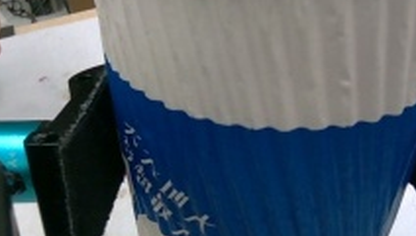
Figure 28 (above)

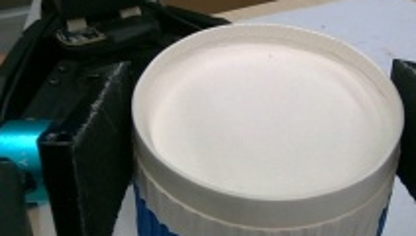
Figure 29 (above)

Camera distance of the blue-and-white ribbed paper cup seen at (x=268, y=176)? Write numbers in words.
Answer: three inches
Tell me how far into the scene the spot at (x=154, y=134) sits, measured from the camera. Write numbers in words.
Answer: four inches
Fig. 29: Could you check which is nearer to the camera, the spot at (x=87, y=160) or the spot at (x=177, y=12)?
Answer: the spot at (x=87, y=160)
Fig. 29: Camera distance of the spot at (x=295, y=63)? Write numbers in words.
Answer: four inches
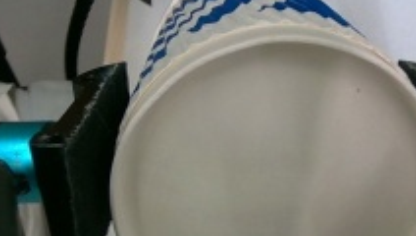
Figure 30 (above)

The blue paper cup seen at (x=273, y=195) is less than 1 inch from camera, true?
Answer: no
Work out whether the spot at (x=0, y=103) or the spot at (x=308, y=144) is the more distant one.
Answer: the spot at (x=0, y=103)
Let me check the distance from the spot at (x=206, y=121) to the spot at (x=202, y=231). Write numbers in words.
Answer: one inch
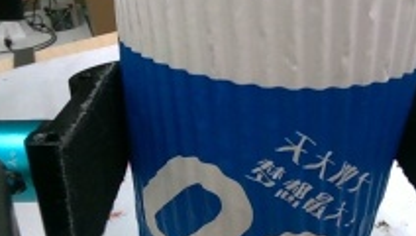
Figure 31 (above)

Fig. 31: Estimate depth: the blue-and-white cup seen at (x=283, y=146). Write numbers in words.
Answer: three inches
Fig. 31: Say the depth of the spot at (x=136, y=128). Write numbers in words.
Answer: four inches
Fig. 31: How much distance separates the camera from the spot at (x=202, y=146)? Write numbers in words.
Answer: three inches
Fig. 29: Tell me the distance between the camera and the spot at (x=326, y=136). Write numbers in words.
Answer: three inches
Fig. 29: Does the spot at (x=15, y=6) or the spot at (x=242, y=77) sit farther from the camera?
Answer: the spot at (x=15, y=6)
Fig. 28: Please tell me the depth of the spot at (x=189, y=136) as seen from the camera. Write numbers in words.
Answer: three inches
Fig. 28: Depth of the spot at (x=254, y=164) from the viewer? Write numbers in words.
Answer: three inches
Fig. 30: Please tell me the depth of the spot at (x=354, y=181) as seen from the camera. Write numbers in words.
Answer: three inches
